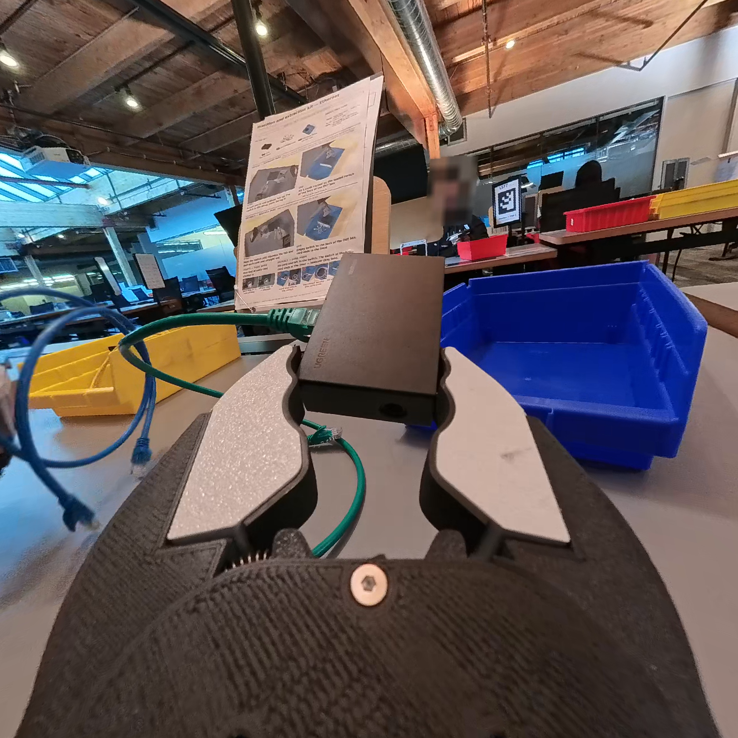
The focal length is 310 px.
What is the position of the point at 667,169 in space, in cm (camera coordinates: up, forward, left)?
(162.3, 251.7, -242.7)

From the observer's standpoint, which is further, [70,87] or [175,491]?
[70,87]

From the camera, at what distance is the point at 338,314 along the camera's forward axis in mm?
133

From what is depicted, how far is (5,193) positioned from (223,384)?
7598 millimetres

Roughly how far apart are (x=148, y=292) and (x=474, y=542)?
595.2 cm

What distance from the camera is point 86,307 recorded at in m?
0.25

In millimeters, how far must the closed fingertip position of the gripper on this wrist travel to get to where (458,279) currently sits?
1755

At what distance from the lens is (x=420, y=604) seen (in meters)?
0.05

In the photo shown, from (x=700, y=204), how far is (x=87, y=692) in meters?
2.01

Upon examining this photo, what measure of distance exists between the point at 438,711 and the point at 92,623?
0.175ft

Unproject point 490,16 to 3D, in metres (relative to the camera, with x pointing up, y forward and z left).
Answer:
(4.475, 3.933, -1.541)

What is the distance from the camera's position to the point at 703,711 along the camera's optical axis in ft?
0.14

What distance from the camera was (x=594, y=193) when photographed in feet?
7.24

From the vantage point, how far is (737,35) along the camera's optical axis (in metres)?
4.67

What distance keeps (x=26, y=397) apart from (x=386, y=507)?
25.8 centimetres

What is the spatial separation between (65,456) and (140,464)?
5.97 inches

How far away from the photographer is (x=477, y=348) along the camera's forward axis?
0.48 m

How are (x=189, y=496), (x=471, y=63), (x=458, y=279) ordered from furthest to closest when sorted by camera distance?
(x=471, y=63) > (x=458, y=279) > (x=189, y=496)

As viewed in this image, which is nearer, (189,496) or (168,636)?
(168,636)

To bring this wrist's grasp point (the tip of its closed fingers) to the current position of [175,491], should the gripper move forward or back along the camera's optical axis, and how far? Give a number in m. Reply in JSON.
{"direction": "back", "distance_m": 0.076}

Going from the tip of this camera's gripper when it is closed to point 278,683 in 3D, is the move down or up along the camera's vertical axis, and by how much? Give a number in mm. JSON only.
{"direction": "down", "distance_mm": 49}

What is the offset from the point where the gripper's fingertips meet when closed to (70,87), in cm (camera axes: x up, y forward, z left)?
(325.3, 343.7, 345.7)

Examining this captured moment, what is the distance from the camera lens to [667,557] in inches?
6.18

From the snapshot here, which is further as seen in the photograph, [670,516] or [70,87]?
[70,87]

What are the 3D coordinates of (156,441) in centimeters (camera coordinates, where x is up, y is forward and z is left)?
(-9.0, 38.4, 26.4)

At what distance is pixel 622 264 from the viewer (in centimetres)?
37.5

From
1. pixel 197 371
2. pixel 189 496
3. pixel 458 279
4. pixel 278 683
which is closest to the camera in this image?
pixel 278 683
